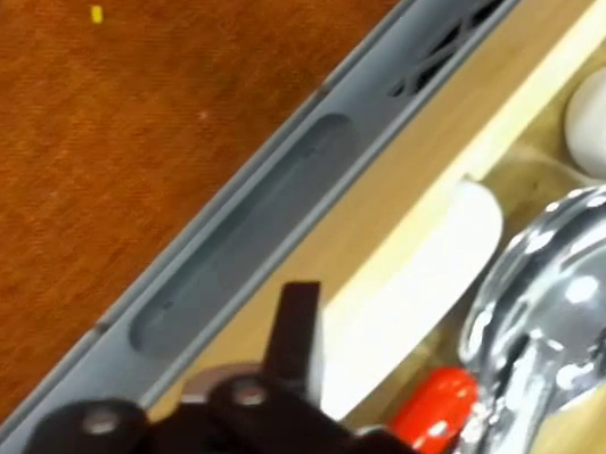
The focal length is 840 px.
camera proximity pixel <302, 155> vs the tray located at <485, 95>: tray located at <485, 95>
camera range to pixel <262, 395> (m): 0.116
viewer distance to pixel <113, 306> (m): 0.330
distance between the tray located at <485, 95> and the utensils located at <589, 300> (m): 0.065
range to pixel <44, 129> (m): 0.313
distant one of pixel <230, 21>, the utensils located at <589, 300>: pixel <230, 21>
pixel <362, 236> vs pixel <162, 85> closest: pixel <362, 236>
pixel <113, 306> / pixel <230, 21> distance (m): 0.118
